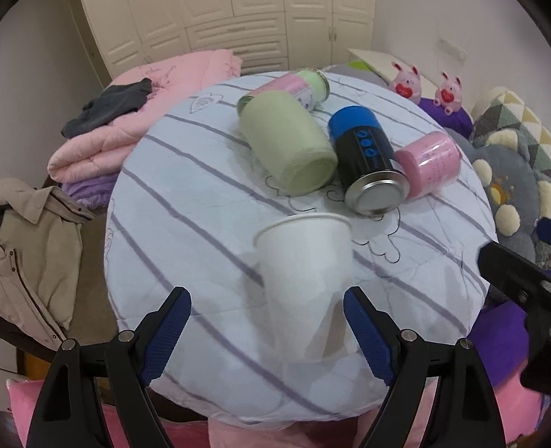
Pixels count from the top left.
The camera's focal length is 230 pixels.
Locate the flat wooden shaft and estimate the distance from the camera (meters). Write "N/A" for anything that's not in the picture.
N/A
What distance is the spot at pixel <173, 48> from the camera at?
It's roughly 1.306 meters from the lens.
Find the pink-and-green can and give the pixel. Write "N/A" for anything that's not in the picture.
<299, 85>
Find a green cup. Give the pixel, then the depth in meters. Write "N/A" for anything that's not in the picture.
<289, 155>, 0.193 meters
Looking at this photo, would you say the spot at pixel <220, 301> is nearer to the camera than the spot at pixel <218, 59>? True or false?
true
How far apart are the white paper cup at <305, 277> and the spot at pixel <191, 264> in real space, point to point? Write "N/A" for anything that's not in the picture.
Looks like 0.116 meters.
